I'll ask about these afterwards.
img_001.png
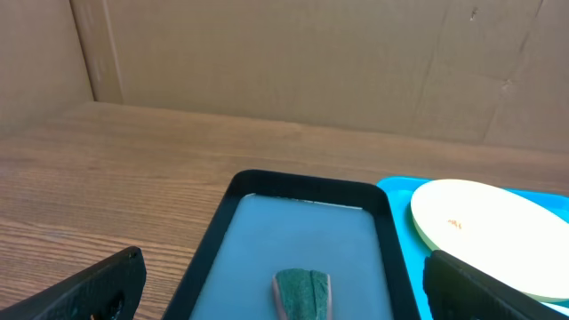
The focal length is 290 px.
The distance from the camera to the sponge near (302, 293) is 23.7 centimeters.
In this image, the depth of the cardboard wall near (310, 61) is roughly 55.3 centimeters.
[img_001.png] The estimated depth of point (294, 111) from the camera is 60.9 centimeters.
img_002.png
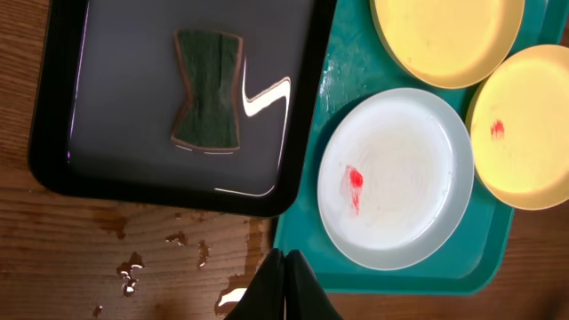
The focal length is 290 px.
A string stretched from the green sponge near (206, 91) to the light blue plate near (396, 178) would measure 21.3 centimeters.
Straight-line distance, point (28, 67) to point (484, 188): 46.8 centimeters.
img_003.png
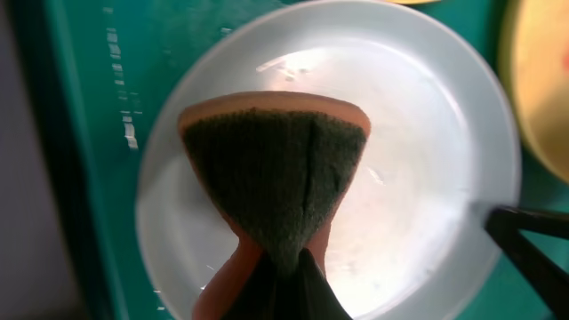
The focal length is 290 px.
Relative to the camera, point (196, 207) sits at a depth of 14.1 centimeters.
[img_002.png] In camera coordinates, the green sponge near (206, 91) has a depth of 22.0 centimeters.
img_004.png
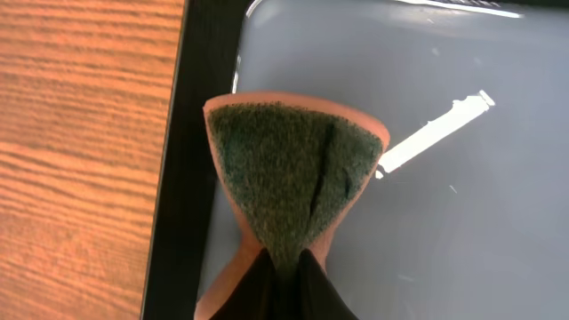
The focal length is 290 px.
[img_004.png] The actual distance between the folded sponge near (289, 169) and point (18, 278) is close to 19.0 centimeters.
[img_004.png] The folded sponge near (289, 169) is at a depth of 8.7 centimeters.
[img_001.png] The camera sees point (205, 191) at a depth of 39.5 centimeters.
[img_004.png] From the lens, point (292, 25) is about 12.9 centimeters away.
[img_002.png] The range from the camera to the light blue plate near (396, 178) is 31.0 centimeters.
